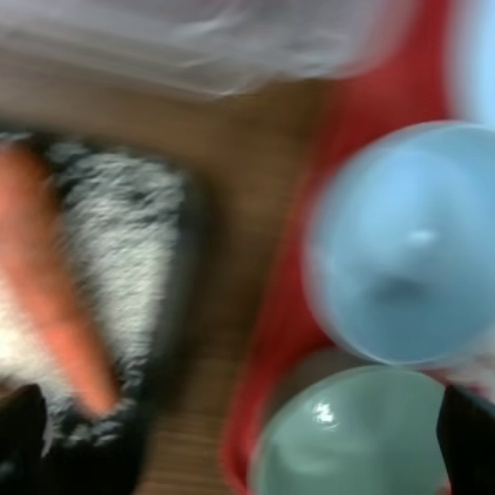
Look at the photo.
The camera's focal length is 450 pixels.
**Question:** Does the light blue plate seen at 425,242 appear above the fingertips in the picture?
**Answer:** yes

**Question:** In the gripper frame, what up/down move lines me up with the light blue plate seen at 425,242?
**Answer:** down 3.6 centimetres

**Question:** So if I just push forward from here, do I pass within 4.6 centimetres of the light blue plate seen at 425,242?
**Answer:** no

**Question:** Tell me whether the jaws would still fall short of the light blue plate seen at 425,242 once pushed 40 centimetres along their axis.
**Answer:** no

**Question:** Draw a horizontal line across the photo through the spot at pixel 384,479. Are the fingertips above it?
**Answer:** yes

